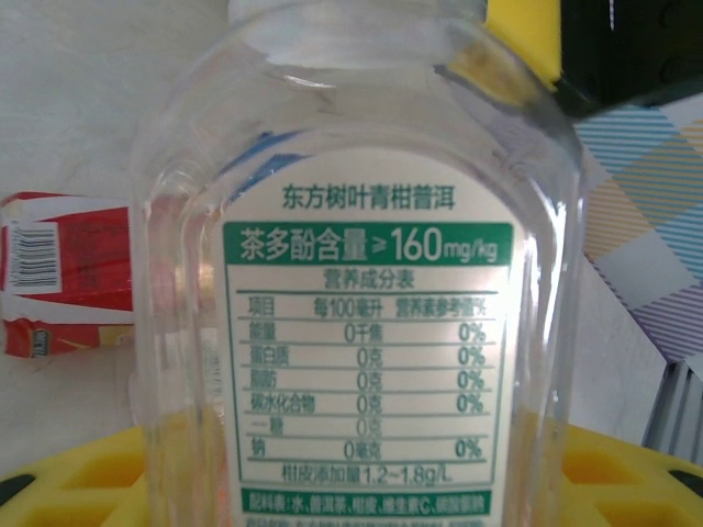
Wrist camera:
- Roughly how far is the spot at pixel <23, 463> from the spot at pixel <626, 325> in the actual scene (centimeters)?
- 62.8 cm
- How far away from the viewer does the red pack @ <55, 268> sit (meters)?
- 0.176 m
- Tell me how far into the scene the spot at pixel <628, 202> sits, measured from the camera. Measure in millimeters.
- 572 mm
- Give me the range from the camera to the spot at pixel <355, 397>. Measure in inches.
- 2.0 in
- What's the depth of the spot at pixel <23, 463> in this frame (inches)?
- 7.5 in
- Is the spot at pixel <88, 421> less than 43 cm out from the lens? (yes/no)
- Yes
